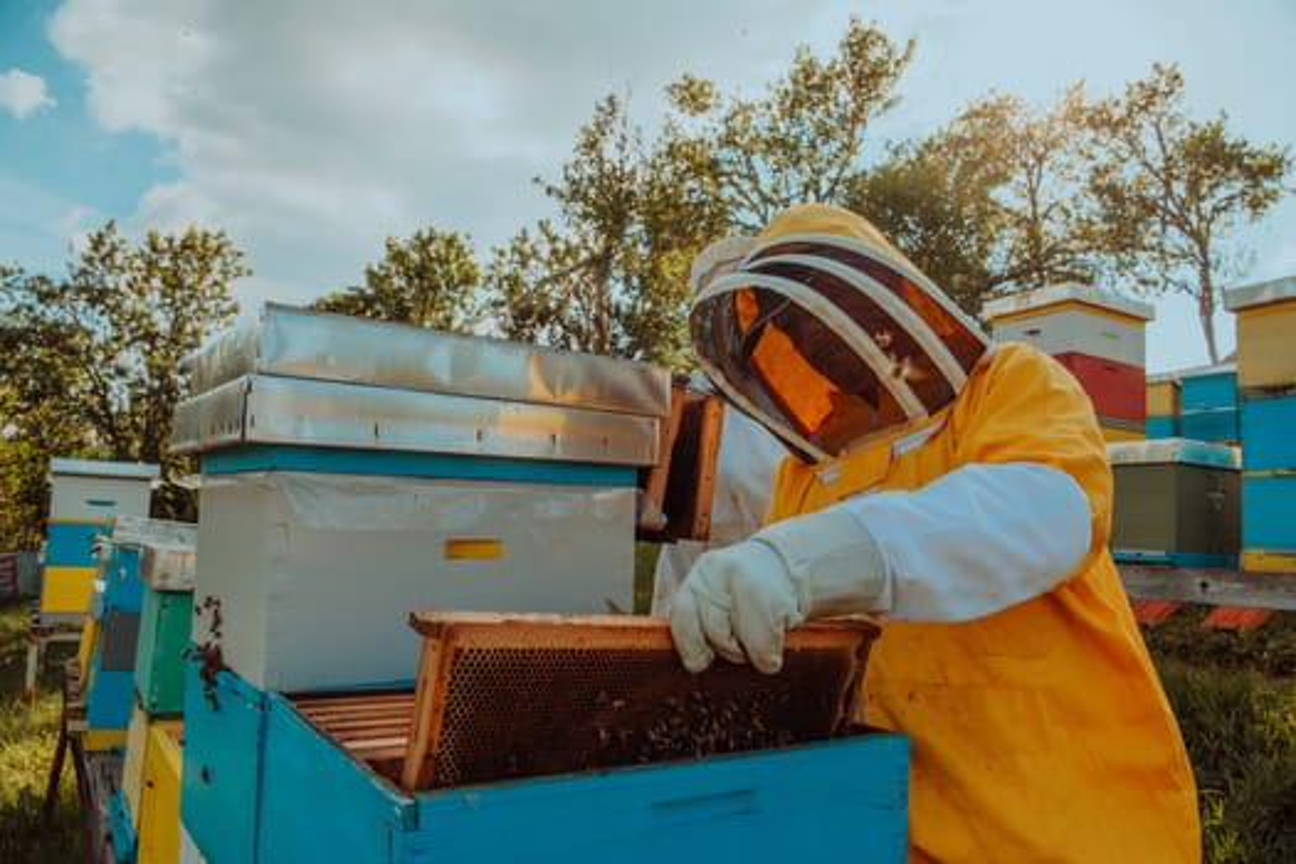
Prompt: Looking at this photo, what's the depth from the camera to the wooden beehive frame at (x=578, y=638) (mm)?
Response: Close to 1000 mm.

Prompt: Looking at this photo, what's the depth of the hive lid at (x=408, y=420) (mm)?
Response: Close to 1398 mm.

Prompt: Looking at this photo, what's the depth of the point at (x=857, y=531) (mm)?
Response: Close to 1127 mm.

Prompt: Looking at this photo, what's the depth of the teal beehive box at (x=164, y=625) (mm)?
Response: Close to 2139 mm.

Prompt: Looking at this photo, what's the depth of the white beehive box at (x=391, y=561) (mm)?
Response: Close to 1424 mm.

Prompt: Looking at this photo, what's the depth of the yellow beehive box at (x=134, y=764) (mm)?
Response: Close to 2318 mm.

